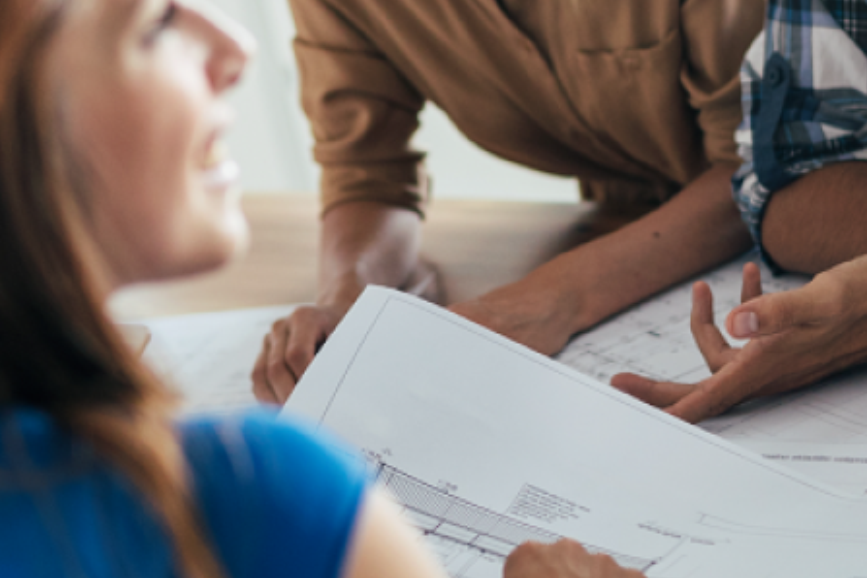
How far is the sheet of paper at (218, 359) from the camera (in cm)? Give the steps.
Edges: (146, 320), (276, 319)
Real size ~ 10.4 cm
Apparent size = sqrt((276 - 146)**2 + (320 - 319)**2) = 130 px
Focal length ~ 1660 px
Depth = focal length * real size / apparent size = 1660 * 10.4 / 130 = 132.8 cm
